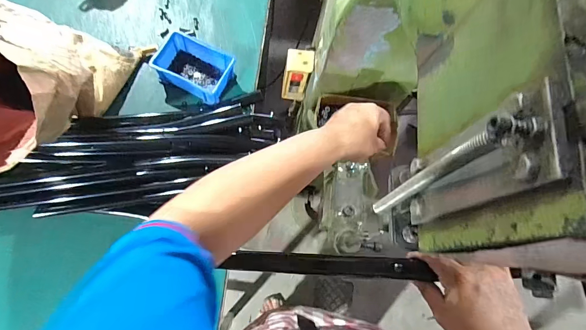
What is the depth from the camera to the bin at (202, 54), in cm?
68.8
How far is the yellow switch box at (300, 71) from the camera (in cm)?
67.6
